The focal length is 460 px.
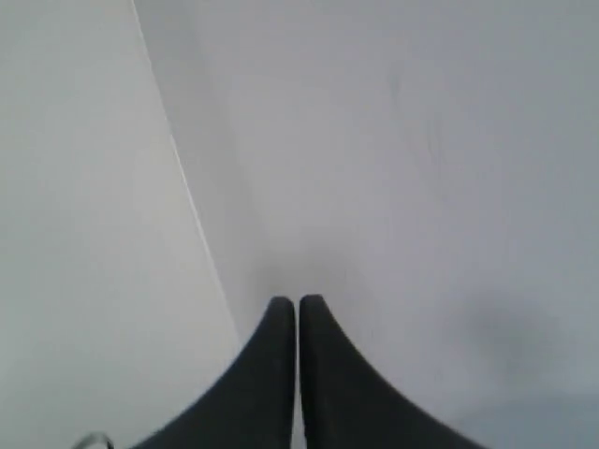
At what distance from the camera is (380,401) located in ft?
0.233

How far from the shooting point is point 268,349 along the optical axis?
0.088 meters

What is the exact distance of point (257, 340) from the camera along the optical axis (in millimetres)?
91

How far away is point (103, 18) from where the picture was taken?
0.416m

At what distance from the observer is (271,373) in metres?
0.080

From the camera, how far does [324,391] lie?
74 mm

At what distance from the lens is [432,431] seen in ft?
0.204

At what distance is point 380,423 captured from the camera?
0.210 ft
